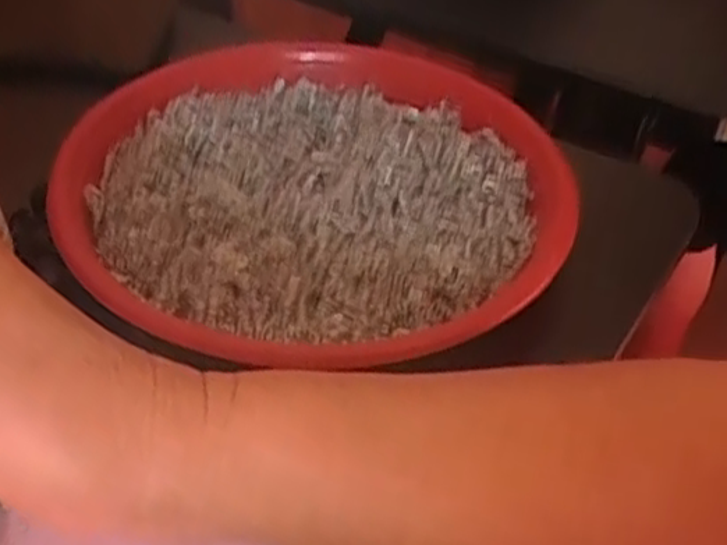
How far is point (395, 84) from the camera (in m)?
0.426
